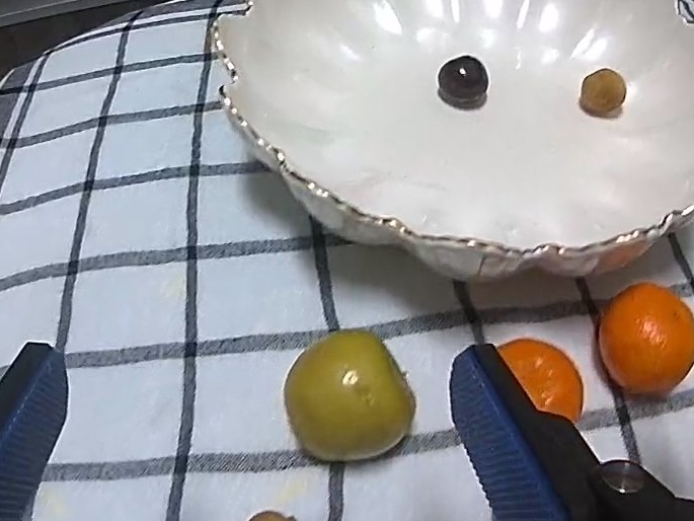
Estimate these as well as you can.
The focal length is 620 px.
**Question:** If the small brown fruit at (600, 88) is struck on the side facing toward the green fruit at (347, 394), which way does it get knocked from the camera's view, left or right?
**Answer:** right

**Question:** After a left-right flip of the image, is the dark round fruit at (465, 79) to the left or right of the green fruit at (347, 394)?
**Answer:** left

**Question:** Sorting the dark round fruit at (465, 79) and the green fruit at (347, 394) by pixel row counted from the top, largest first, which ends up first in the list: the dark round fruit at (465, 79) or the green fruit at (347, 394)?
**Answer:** the green fruit

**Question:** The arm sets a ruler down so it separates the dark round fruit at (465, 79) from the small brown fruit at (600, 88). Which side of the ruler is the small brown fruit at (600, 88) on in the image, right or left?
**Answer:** right

